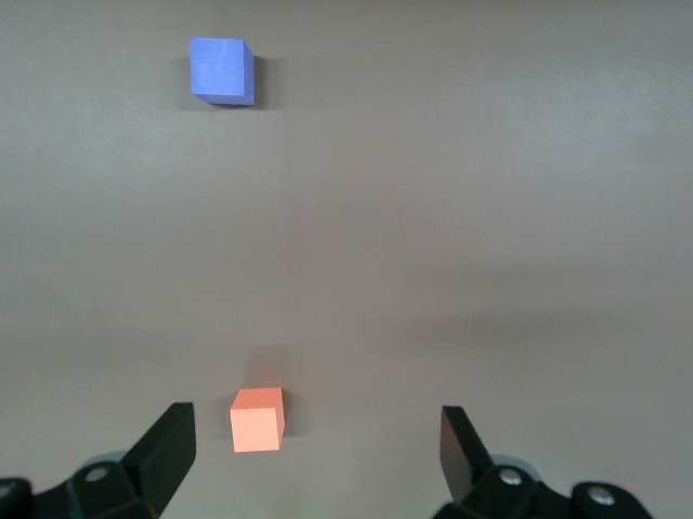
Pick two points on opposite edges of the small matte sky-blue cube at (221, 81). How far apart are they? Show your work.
Actual size ≈ 7.0 cm
Edge pixels: (221, 39), (221, 104)
Size in pixels = 104 - 39 = 65 px
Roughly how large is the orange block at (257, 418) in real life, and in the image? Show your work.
Actual size ≈ 8.2 cm
Edge pixels: (256, 388), (258, 449)
Size in pixels = √((258 - 256)² + (449 - 388)²) = 61 px
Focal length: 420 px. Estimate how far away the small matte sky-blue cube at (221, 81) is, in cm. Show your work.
Distance = focal length × actual size / size in pixels = 420 × 7.0 / 65 = 45.2 cm
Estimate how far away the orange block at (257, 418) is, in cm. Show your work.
Distance = focal length × actual size / size in pixels = 420 × 8.2 / 61 = 56.5 cm
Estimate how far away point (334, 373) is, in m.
0.607
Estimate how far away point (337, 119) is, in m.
0.538
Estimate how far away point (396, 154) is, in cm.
54.9
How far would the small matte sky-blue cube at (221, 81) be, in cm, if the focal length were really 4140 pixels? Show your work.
Distance = focal length × actual size / size in pixels = 4140 × 7.0 / 65 = 445.8 cm
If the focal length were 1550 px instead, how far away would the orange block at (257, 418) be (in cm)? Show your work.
Distance = focal length × actual size / size in pixels = 1550 × 8.2 / 61 = 208.4 cm
